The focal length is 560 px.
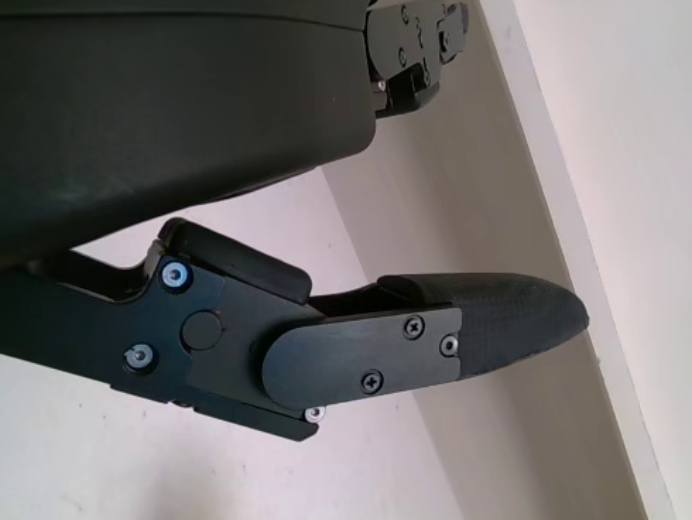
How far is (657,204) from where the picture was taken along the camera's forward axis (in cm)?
50.9

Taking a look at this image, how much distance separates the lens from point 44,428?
0.207 m

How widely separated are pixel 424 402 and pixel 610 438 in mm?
194

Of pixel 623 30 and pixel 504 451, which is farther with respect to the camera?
pixel 504 451

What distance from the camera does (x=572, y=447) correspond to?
595mm

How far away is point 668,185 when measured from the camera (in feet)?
1.654

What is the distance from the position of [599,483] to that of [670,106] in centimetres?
39.4

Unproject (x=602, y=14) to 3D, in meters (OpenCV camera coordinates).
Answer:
(0.210, -0.201, 0.461)

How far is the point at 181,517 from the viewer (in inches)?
9.96

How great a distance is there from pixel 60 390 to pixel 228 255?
178 mm

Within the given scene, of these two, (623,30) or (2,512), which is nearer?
(2,512)

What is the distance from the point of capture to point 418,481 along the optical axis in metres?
0.504

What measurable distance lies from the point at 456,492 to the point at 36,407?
51.2cm

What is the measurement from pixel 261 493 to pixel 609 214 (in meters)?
0.391

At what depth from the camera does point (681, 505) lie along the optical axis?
613mm

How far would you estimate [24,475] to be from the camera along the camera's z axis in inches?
7.67

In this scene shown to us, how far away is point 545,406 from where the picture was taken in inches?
22.93

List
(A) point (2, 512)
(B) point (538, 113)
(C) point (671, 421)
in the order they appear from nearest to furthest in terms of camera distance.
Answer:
1. (A) point (2, 512)
2. (B) point (538, 113)
3. (C) point (671, 421)

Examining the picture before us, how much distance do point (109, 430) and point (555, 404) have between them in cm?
47.7

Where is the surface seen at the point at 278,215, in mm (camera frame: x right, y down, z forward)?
(-52, -34, 427)

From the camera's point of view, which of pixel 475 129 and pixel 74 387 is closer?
pixel 74 387

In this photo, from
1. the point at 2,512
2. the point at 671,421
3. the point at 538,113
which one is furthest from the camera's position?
the point at 671,421

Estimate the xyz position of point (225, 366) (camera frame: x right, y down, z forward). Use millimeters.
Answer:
(-18, 16, 81)
